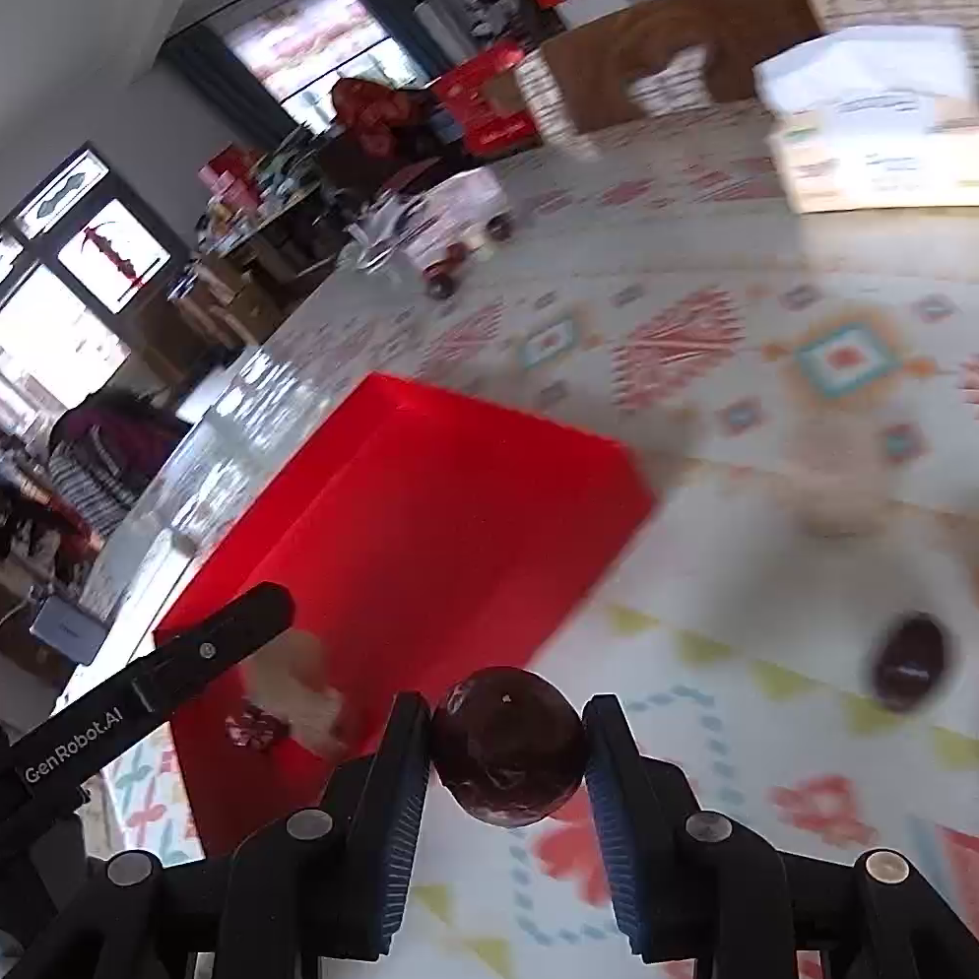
Can I get the width of the dark round fruit at column 506, row 742? In centimeters, please. Tell me briefly.
Answer: Maybe 2.8 cm.
What's the distance to the tissue box from the camera position? In centimeters, please. Tell me briefly.
Answer: It's 22.4 cm away.
